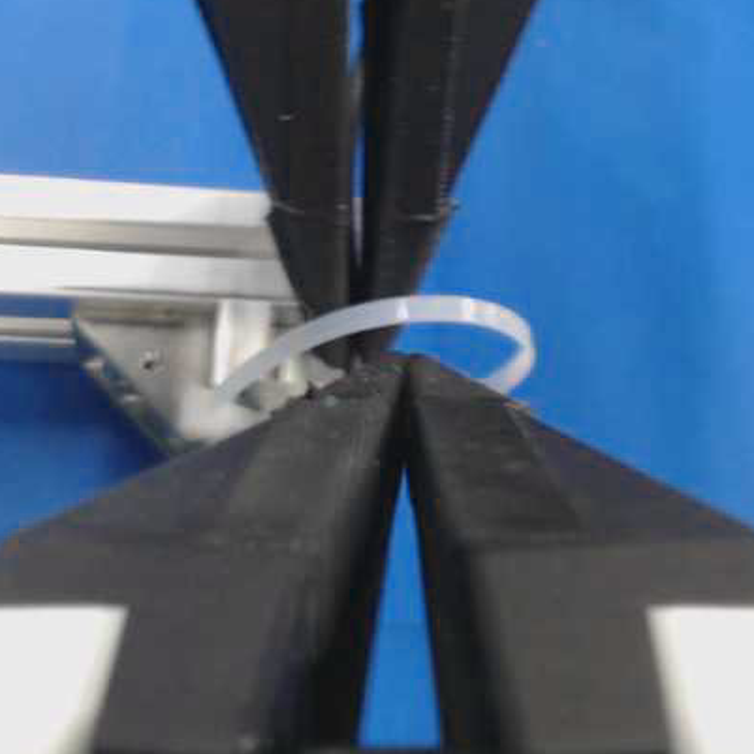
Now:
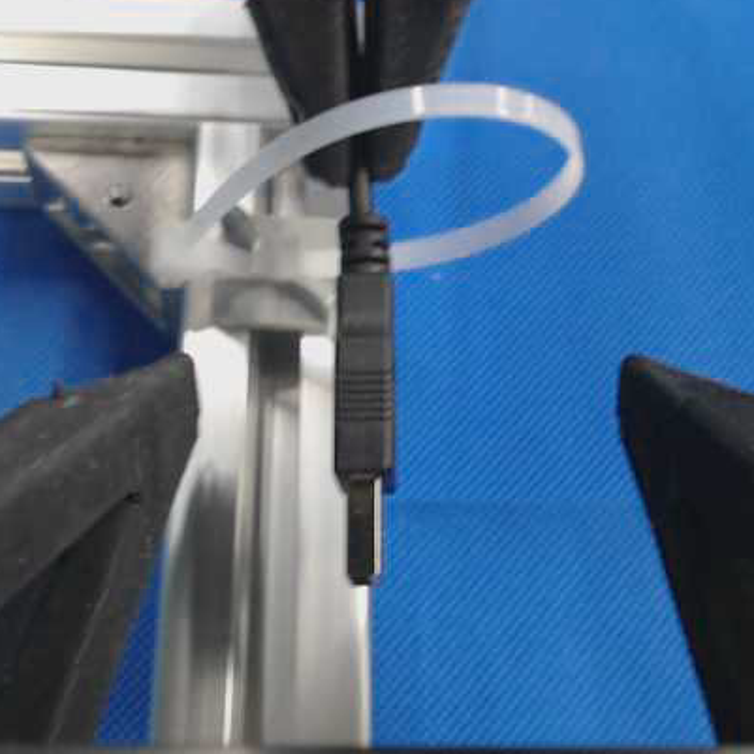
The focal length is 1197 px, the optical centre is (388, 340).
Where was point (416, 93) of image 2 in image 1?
[401, 302]
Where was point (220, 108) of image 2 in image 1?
[237, 287]
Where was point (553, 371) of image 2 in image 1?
hidden
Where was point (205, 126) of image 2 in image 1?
[225, 302]
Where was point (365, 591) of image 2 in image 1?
hidden
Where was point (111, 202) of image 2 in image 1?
[145, 365]
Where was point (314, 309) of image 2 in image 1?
hidden
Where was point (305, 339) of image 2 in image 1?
hidden
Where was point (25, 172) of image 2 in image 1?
[68, 334]
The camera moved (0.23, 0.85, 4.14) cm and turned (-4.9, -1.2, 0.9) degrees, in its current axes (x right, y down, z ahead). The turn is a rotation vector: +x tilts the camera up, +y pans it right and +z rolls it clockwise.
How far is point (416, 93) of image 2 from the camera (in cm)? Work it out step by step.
In image 1: (401, 302)
Lens distortion: small
Without the rotation = (401, 302) rotated by (4.9, 1.2, -0.9) degrees = (425, 199)
Shift in y = 199 − 93 = 106 px
Pixels from centre = 199 − 340 = -141 px
Depth = (focal length × move down − pixels from centre × move ahead) ÷ shift = (1197 × 0.85 − (-141) × 4.14) ÷ 106 = (1017.45 − (-583.74)) ÷ 106 = 1601.19 ÷ 106 = 15.1 cm
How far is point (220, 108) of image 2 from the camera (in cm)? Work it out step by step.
In image 1: (237, 287)
Lens distortion: small
Without the rotation = (237, 287) rotated by (4.9, 1.2, -0.9) degrees = (260, 186)
Shift in y = 186 − 108 = 78 px
Pixels from centre = 186 − 340 = -154 px
Depth = (focal length × move down − pixels from centre × move ahead) ÷ shift = (1197 × 0.85 − (-154) × 4.14) ÷ 78 = (1017.45 − (-637.56)) ÷ 78 = 1655.01 ÷ 78 = 21.2 cm
